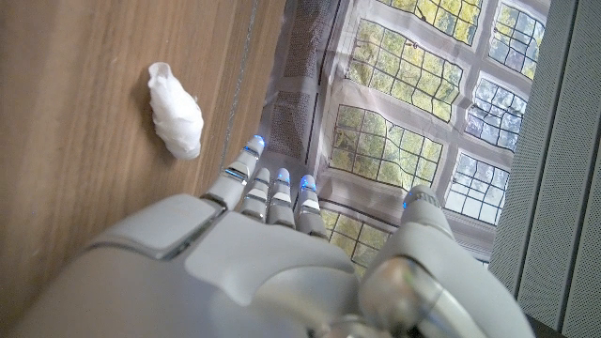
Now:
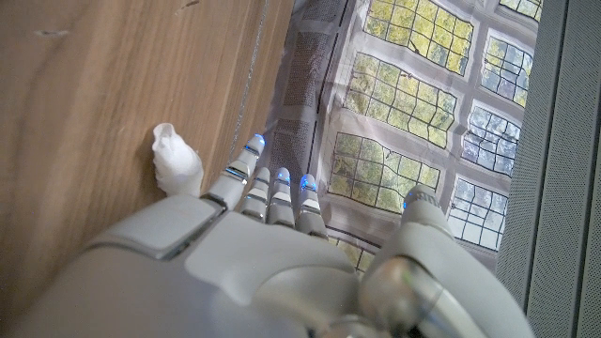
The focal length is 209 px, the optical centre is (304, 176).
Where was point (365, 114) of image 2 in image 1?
[368, 85]
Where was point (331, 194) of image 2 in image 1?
[333, 169]
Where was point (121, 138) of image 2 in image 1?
[114, 70]
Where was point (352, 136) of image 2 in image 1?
[354, 108]
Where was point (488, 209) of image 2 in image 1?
[489, 184]
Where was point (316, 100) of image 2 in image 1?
[318, 71]
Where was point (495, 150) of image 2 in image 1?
[499, 125]
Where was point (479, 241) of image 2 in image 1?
[478, 216]
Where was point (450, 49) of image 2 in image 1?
[458, 16]
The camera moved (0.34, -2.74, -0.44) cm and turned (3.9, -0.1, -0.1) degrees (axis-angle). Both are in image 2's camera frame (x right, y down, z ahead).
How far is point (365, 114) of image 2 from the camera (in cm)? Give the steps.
Match in image 1: (368, 85)
Lens distortion: small, but non-square pixels can throw off triangulation
Estimated depth ≈ 58.2 cm
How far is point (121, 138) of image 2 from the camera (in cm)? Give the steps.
Match in image 1: (114, 70)
Lens distortion: small, but non-square pixels can throw off triangulation
Estimated depth ≈ 13.1 cm
